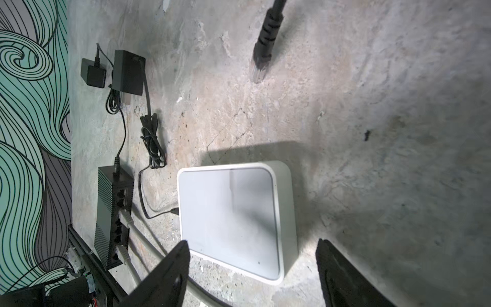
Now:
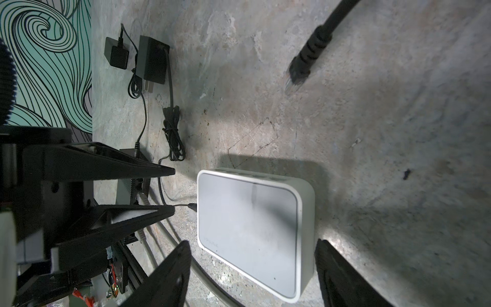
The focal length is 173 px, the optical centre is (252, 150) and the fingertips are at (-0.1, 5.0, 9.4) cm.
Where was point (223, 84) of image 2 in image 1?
[198, 84]
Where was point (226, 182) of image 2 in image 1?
[204, 176]
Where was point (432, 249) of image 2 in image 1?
[399, 201]
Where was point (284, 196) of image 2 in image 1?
[259, 175]
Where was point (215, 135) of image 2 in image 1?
[194, 136]
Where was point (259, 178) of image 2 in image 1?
[236, 164]
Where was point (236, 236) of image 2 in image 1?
[219, 229]
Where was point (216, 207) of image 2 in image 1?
[198, 204]
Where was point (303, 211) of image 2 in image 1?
[279, 186]
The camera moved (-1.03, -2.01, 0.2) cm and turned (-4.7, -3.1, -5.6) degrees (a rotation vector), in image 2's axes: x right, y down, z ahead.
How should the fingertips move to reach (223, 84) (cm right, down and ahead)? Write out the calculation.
Same point in image 1: (198, 84)
Lens distortion: small
Without the rotation = (198, 84) rotated by (4.7, 3.1, 5.6) degrees = (214, 64)
Parallax in y = 64 - 84 = -20 px
Pixels from centre = 64 - 150 = -86 px
Depth = (focal length · move down - pixels from centre · move ahead) / parallax = (173 · (-2.01) - (-86) · 0.2) / (-20) = (-347.73 - (-17.2)) / (-20) = -330.53 / (-20) = 16.5 cm
Right of the camera ≈ -2.8 cm
Down from the camera ≈ -6.0 cm
From the fingertips = (right, down, depth) - fingertips = (-2.8, -6.0, 16.5) - (-0.1, 5.0, 9.4) = (-2.7, -11.0, 7.1) cm
Between the fingers? no
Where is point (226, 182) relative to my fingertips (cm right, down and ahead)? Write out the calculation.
Same point in image 1: (204, 176)
Lens distortion: small
Without the rotation = (204, 176) rotated by (4.7, 3.1, 5.6) degrees = (213, 157)
Parallax in y = 157 - 182 = -25 px
Pixels from centre = 157 - 150 = 7 px
Depth = (focal length · move down - pixels from centre · move ahead) / parallax = (173 · (-2.01) - 7 · 0.2) / (-25) = (-347.73 - 1.4) / (-25) = -349.13 / (-25) = 14.0 cm
Right of the camera ≈ -2.1 cm
Down from the camera ≈ 2.4 cm
From the fingertips = (right, down, depth) - fingertips = (-2.1, 2.4, 14.0) - (-0.1, 5.0, 9.4) = (-2.0, -2.6, 4.6) cm
Between the fingers? no
